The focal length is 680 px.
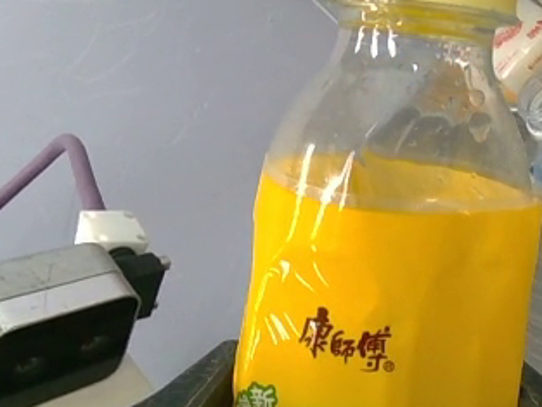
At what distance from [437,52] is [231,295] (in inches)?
28.45

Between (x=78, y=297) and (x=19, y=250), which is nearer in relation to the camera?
(x=78, y=297)

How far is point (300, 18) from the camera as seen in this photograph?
0.771 meters

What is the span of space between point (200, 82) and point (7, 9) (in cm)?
18.4

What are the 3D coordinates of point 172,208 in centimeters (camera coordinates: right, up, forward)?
(-10.6, -0.7, 77.6)

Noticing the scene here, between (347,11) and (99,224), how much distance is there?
0.449 feet

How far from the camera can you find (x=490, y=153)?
0.108m

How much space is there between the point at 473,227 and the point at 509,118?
0.026 meters

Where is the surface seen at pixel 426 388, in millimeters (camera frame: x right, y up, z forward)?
(24, -28, 100)

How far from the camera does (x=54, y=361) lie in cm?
19.1

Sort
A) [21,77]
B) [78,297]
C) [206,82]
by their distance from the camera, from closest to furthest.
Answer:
[78,297] < [21,77] < [206,82]

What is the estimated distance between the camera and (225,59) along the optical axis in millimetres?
758

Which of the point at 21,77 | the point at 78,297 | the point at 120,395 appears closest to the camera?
the point at 78,297

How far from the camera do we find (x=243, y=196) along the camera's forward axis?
0.796 m

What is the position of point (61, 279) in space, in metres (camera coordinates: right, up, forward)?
(-0.054, -0.020, 0.186)

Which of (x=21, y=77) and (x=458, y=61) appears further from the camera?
(x=21, y=77)

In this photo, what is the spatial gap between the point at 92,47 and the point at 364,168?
0.656 m

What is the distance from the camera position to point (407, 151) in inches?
4.14

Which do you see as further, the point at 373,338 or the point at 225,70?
the point at 225,70

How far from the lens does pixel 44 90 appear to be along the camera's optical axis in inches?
28.11

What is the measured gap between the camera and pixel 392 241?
0.100m

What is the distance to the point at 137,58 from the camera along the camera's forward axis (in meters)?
0.733

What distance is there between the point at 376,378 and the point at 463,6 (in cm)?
6.0
